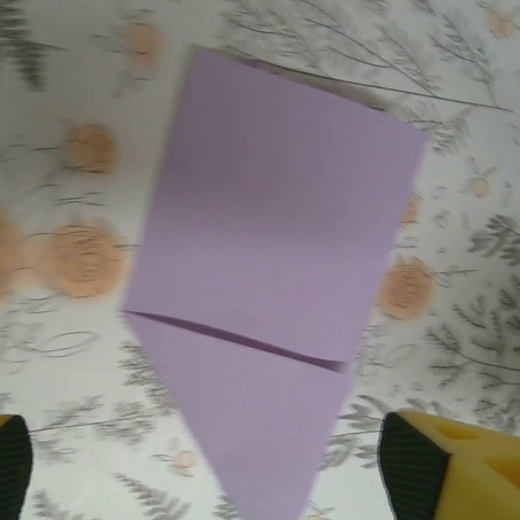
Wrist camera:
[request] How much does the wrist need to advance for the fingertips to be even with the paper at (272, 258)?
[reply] approximately 10.0 cm
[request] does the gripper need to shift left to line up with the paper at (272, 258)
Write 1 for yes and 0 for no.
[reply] 0
